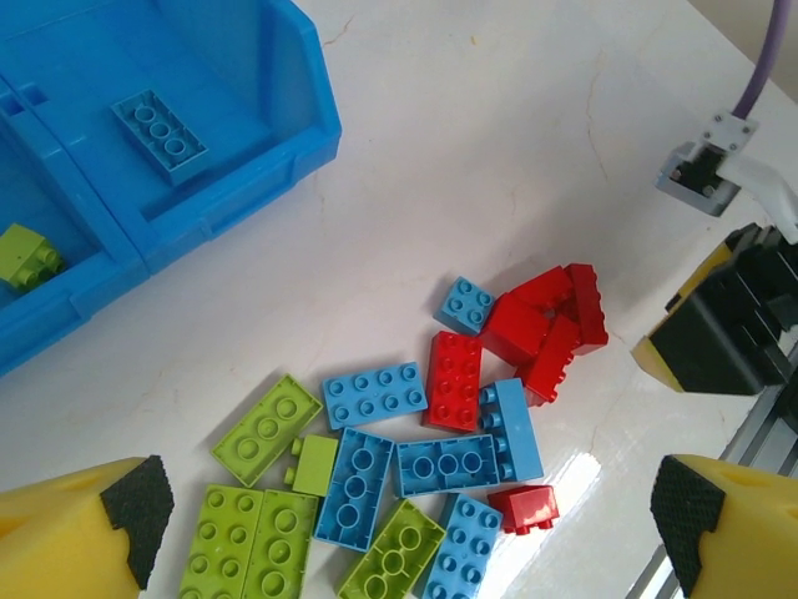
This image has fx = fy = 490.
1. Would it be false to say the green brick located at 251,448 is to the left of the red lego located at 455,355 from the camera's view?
no
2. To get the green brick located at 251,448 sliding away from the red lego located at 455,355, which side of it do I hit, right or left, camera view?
right
